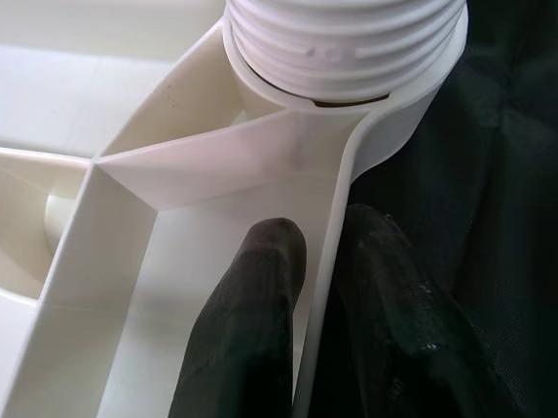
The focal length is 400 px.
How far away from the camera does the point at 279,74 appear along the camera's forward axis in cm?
8.2

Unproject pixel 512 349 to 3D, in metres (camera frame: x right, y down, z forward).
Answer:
(0.057, 0.034, 0.095)

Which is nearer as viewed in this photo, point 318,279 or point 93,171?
point 318,279

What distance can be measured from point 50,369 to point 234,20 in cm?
9.1

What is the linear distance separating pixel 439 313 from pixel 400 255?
14mm

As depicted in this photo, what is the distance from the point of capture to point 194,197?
12.3 centimetres

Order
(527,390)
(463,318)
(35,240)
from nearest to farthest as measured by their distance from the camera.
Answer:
1. (463,318)
2. (527,390)
3. (35,240)

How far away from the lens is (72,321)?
100 millimetres

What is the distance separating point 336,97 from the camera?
0.08 m

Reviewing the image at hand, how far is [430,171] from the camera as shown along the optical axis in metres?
0.11

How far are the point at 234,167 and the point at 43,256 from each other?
0.07 metres

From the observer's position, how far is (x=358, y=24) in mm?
64

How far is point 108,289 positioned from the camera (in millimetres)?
112

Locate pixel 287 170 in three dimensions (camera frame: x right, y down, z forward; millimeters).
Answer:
(3, -11, 113)

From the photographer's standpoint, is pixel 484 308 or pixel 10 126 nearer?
pixel 484 308

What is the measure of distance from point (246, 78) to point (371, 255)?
1.96 inches

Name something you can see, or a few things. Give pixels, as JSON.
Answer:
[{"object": "corner socket", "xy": [394, 130]}]

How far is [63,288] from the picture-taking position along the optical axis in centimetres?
9.6
